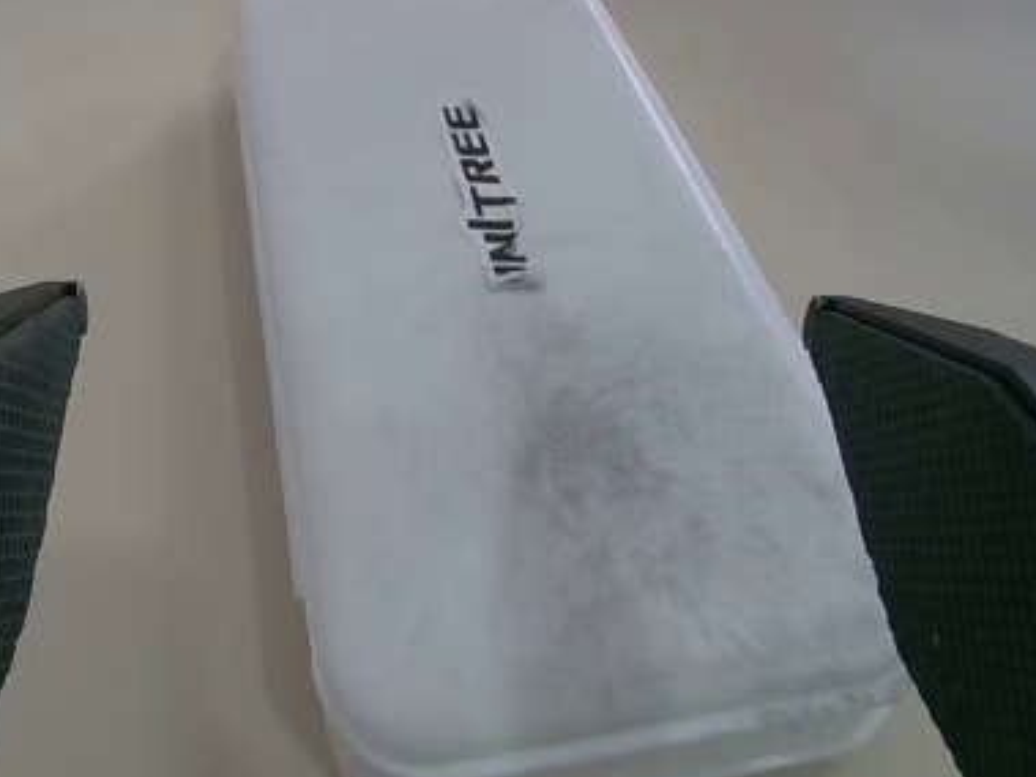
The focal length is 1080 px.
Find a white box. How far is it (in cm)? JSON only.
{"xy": [580, 567], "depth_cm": 12.6}
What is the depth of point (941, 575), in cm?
7.9
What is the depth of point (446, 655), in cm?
12.1
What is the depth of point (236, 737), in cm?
14.2
